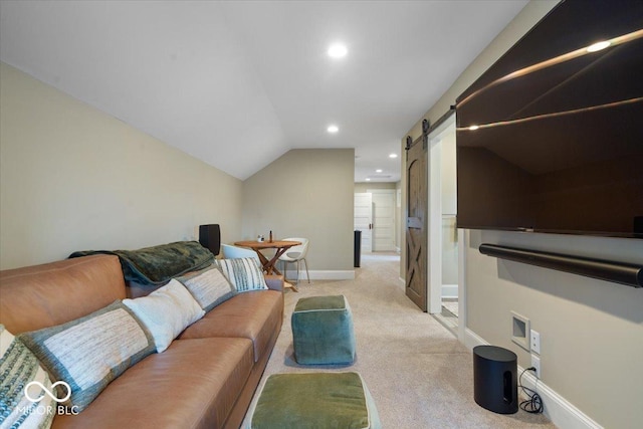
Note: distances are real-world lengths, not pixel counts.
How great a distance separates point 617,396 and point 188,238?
3.59 m

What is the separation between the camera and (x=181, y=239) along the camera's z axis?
3240 mm

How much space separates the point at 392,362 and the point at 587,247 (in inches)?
61.4

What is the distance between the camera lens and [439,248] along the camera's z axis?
3541 mm

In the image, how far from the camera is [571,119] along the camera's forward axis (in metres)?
1.31

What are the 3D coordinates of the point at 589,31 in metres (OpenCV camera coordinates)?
(1.13, -0.77, 1.22)

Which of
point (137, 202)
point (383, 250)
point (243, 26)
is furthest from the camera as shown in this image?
point (383, 250)

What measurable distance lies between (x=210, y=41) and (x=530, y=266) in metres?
2.62

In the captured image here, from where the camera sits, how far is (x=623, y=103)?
1.10 metres

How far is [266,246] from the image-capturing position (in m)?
4.24

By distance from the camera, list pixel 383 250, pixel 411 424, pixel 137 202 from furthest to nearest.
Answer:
pixel 383 250, pixel 137 202, pixel 411 424

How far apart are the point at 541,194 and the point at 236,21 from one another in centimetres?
215

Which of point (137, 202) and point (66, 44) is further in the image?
point (137, 202)

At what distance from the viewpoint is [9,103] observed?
144 cm

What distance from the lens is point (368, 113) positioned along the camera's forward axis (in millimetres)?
3721

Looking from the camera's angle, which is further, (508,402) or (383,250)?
(383,250)

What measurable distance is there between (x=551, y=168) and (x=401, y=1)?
1.31m

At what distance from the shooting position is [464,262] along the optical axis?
8.59 ft

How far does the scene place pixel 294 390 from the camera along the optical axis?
4.21 feet

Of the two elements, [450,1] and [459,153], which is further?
[459,153]

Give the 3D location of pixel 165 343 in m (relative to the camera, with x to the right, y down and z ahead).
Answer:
(-0.84, 0.69, 1.56)

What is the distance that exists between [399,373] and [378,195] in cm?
828

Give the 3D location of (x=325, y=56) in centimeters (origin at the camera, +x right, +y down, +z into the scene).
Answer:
(3, -131, 242)
